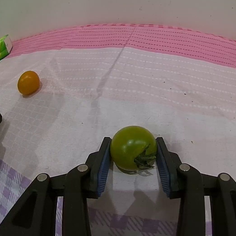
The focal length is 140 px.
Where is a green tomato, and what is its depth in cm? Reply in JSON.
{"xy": [132, 148], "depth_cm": 9.6}
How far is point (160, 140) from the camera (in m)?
0.108
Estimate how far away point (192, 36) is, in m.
0.288
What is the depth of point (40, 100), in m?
0.164
